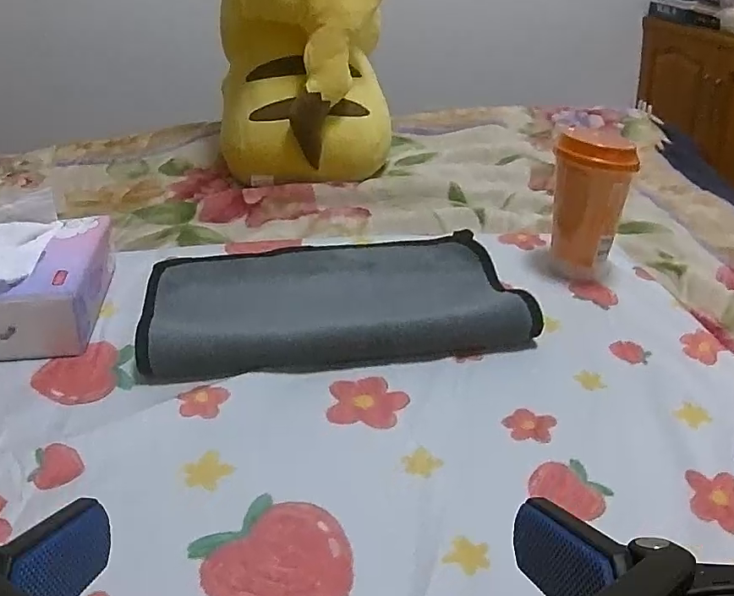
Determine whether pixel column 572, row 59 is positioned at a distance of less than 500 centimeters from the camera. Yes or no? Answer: yes
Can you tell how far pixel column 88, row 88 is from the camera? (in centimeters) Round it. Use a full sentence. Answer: As far as I can tell, pixel column 88, row 88 is 165 centimeters from the camera.
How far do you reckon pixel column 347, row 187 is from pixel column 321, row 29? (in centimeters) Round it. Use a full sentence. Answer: Going straight from pixel column 347, row 187 to pixel column 321, row 29 covers 21 centimeters.
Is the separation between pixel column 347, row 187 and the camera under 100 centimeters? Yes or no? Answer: yes
